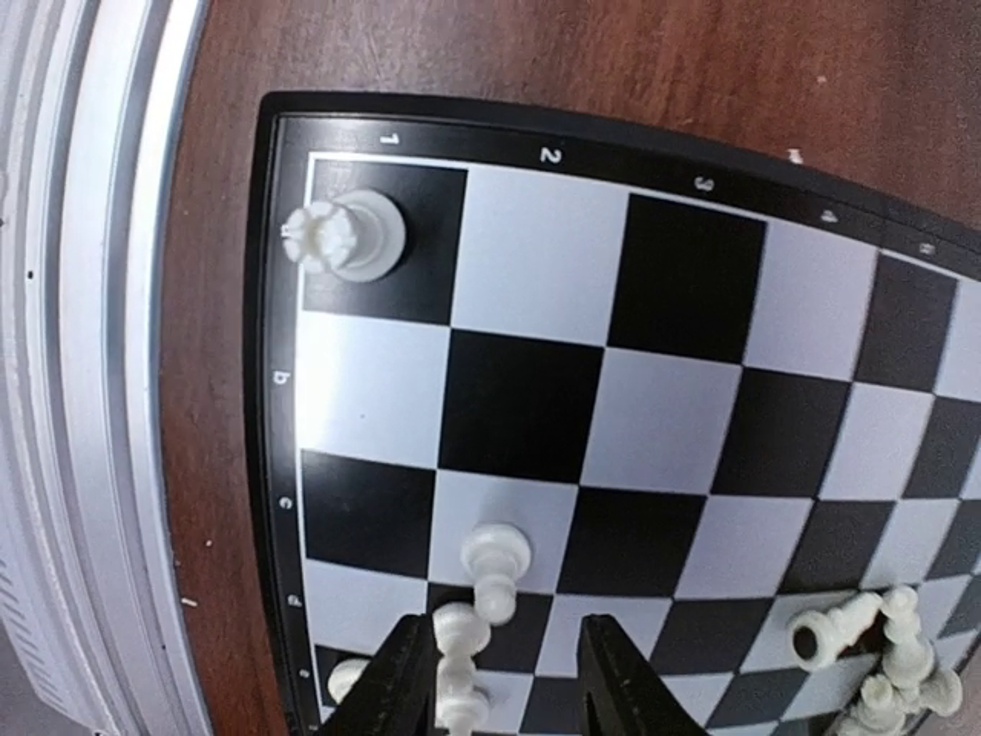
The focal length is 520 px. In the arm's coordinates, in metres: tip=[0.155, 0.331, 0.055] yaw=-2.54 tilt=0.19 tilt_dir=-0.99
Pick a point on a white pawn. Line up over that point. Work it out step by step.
White pawn: pixel (495, 555)
Spot straight below the gripper: (506, 613)
Error right in the picture ≈ -0.002 m
Error up in the picture ≈ 0.008 m
Picture right, in the arm's axes = (cos(yaw), sin(yaw)) = (cos(-2.54), sin(-2.54)) = (-0.824, -0.566)
Picture up, in the arm's axes = (-sin(yaw), cos(yaw)) = (0.566, -0.824)
Move = error right × picture right + error up × picture up = -0.002 × (-0.824, -0.566) + 0.008 × (0.566, -0.824) = (0.006, -0.005) m
Goal = tip + move = (0.155, 0.331) + (0.006, -0.005) = (0.161, 0.326) m
Length of the move = √(0.006² + (-0.005)²) = 0.008 m
Lined up to begin with (within 0.02 m)? 0.008 < 0.02, so yes
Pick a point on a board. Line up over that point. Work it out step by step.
Board: pixel (679, 356)
Spot straight below the gripper: (506, 613)
Error right in the picture ≈ 0.037 m
Error up in the picture ≈ 0.051 m
Picture right, in the arm's axes = (cos(yaw), sin(yaw)) = (cos(-2.54), sin(-2.54)) = (-0.824, -0.566)
Picture up, in the arm's axes = (-sin(yaw), cos(yaw)) = (0.566, -0.824)
Move = error right × picture right + error up × picture up = 0.037 × (-0.824, -0.566) + 0.051 × (0.566, -0.824) = (-0.002, -0.063) m
Goal = tip + move = (0.155, 0.331) + (-0.002, -0.063) = (0.153, 0.268) m
Length of the move = √((-0.002)² + (-0.063)²) = 0.063 m
Lined up to begin with (within 0.02 m)? 0.063 ≥ 0.02, so no
